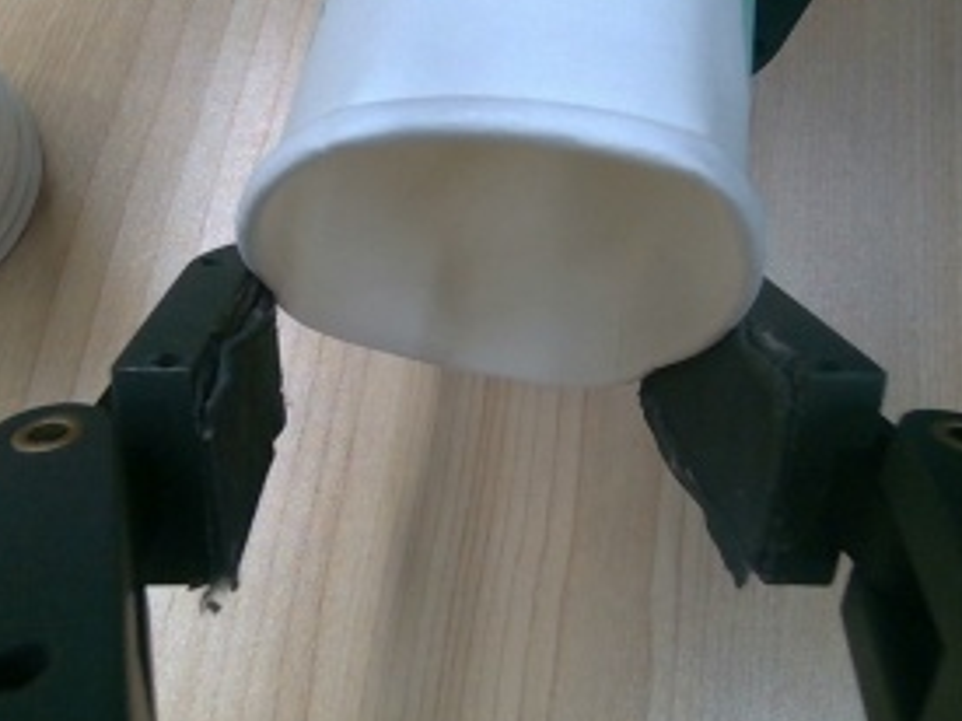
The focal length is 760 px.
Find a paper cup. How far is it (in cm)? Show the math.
Location: (501, 222)
Edge pixels: (285, 138), (746, 138)
Size in the image = 746 − 285 = 461 px
True size ≈ 4.4 cm
Depth = focal length × true size ÷ size in the image = 760 × 4.4 ÷ 461 = 7.3 cm
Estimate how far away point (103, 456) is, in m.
0.07
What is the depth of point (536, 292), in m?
0.09
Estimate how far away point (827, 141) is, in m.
0.19
